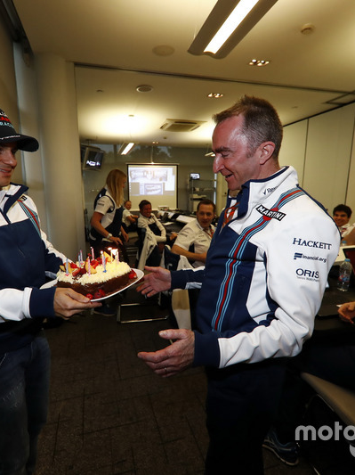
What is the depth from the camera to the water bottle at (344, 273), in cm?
245.5
